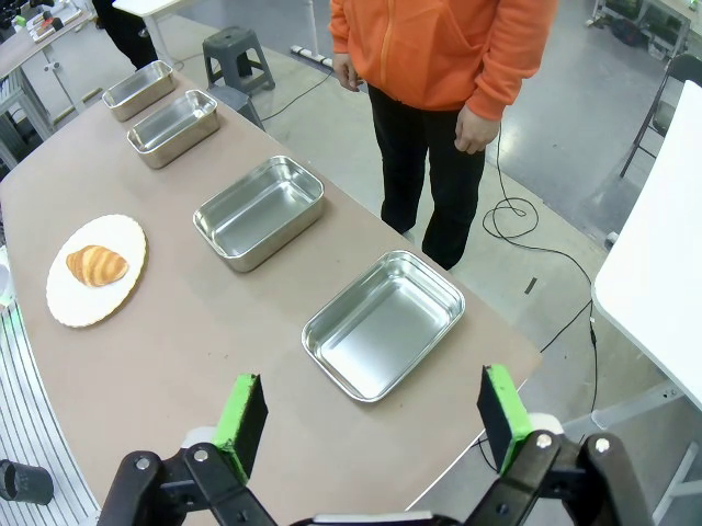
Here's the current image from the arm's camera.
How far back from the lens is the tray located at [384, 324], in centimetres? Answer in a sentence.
The tray located at [384, 324] is at a depth of 52 centimeters.
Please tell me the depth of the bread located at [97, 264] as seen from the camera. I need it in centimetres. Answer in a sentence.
The camera is separated from the bread located at [97, 264] by 56 centimeters.
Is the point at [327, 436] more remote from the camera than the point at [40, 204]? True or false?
False.
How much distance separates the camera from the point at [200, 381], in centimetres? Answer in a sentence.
The point at [200, 381] is at a depth of 49 centimeters.
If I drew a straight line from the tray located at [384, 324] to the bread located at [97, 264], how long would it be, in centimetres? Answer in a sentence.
The distance separating the tray located at [384, 324] and the bread located at [97, 264] is roughly 47 centimeters.
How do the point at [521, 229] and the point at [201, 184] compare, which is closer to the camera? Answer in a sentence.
Comparing how far the point at [521, 229] and the point at [201, 184] are from the camera, the nearer is the point at [201, 184].
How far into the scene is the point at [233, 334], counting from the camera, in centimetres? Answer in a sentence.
The camera sees the point at [233, 334] at a depth of 52 centimeters.
